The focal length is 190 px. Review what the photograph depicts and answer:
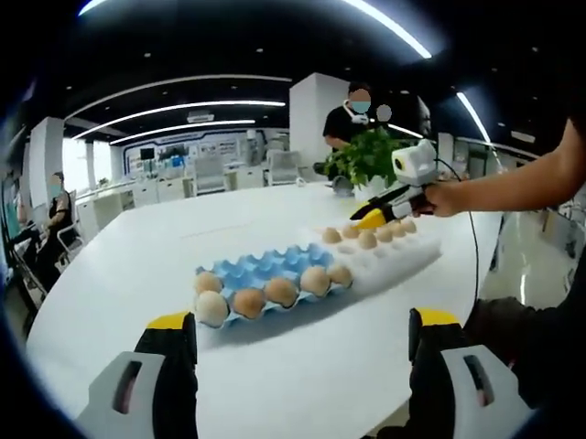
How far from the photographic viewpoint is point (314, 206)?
2.583 feet

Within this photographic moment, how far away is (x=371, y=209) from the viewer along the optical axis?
0.349 m

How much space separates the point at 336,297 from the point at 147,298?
0.329 metres

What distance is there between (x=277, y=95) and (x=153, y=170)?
13.735ft

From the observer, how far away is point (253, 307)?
0.212 metres

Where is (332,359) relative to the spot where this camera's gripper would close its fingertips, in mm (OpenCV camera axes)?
(41, 107, 56)

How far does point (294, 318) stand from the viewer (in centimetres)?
24.6

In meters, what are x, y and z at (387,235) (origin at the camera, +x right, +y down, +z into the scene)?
(0.195, 0.028, 0.397)

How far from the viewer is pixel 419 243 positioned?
1.242 ft

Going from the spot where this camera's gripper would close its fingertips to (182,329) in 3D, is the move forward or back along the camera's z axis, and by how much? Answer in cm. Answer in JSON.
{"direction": "back", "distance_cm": 5.1}

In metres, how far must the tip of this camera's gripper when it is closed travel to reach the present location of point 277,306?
0.118

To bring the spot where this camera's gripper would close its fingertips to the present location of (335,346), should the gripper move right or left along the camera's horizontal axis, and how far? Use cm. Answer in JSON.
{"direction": "right", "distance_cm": 4.7}

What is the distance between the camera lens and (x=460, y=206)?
271 mm

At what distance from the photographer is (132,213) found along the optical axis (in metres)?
0.737

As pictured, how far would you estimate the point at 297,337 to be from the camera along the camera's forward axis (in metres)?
0.215

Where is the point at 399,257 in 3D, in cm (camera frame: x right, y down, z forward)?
(19.4, 6.7, 33.5)

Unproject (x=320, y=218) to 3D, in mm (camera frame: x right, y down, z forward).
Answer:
(69, -16, 643)

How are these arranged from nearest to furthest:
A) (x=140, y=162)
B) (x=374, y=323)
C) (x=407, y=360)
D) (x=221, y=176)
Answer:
(x=407, y=360), (x=374, y=323), (x=221, y=176), (x=140, y=162)

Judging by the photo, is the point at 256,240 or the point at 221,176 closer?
the point at 256,240

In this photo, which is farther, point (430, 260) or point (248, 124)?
point (248, 124)

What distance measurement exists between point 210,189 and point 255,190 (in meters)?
1.735

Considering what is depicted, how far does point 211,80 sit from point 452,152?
24.151 ft

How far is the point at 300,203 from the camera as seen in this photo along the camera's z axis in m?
0.825

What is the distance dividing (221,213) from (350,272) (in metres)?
0.572

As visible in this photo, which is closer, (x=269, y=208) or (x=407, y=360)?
(x=407, y=360)

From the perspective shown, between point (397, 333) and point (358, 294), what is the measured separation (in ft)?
0.317

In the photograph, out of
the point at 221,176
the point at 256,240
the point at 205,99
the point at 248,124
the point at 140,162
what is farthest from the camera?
the point at 248,124
